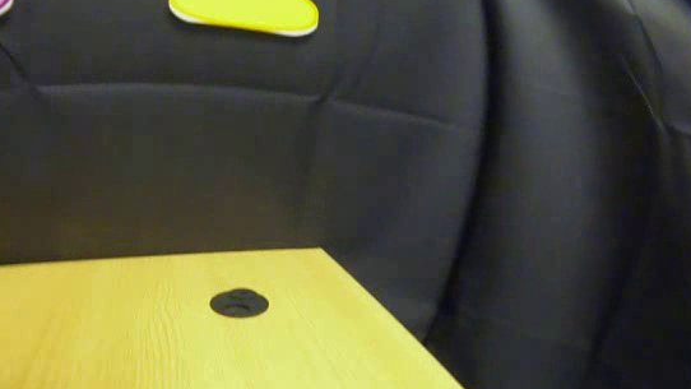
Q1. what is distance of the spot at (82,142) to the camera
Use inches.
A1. It's 13.8 inches away.

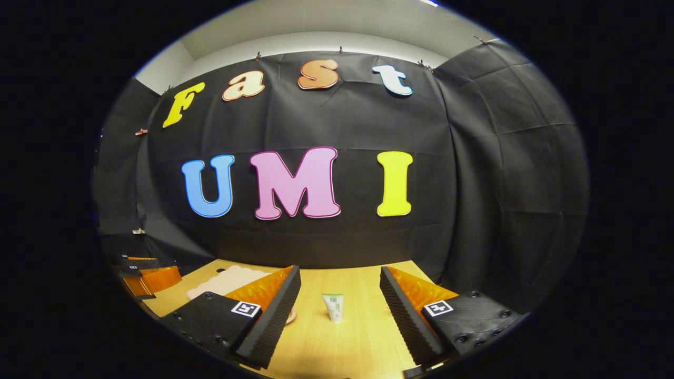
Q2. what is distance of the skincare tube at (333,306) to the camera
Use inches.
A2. It's 14.2 inches away.

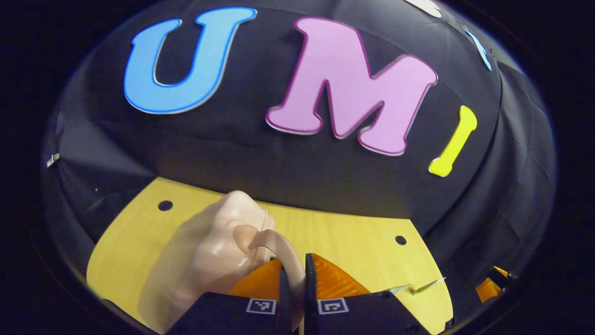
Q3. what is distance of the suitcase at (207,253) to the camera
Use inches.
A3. It's 4.0 inches away.

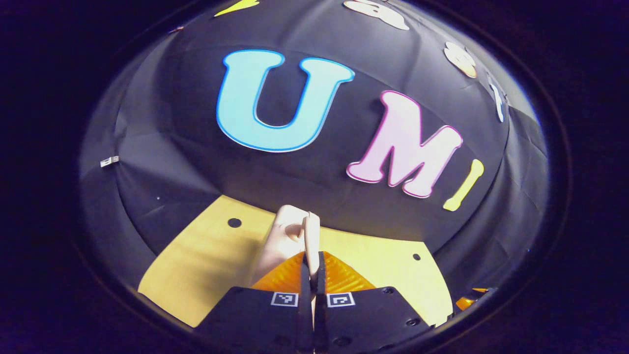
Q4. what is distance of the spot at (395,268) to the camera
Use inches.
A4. It's 20.1 inches away.

